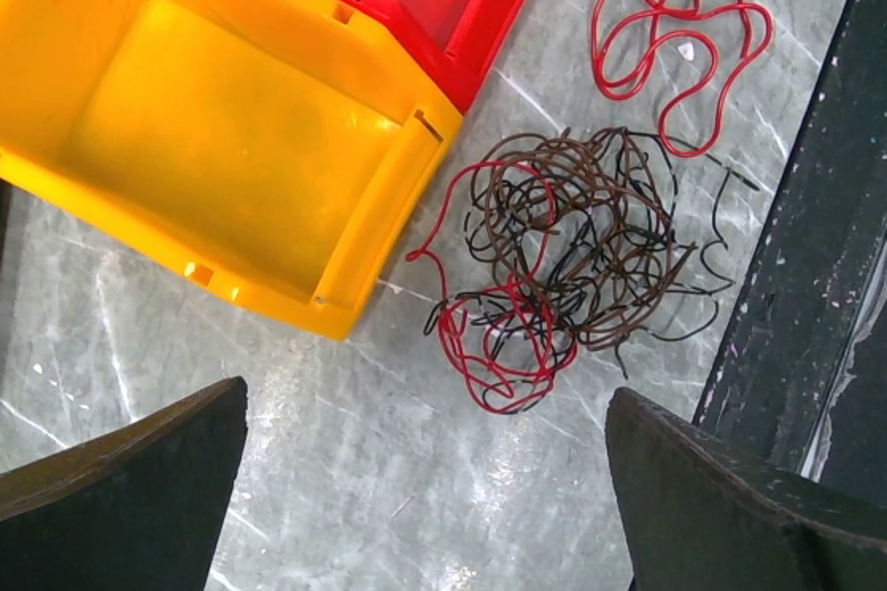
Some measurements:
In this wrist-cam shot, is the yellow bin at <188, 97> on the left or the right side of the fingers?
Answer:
Left
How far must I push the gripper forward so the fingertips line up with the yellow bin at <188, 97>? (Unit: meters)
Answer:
0.198 m
